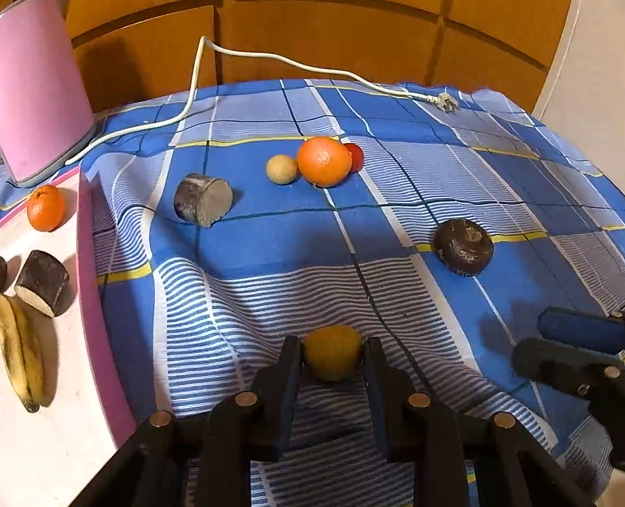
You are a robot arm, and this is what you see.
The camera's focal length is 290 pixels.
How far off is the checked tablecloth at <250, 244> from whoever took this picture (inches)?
Maybe 6.8 inches.

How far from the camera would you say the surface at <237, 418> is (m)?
Estimated at 0.067 meters.

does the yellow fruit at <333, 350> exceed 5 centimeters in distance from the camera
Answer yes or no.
yes

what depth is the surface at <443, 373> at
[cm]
About 11.4 centimeters.

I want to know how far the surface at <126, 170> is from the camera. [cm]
19.9 centimeters.

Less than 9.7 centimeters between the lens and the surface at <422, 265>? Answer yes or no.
no

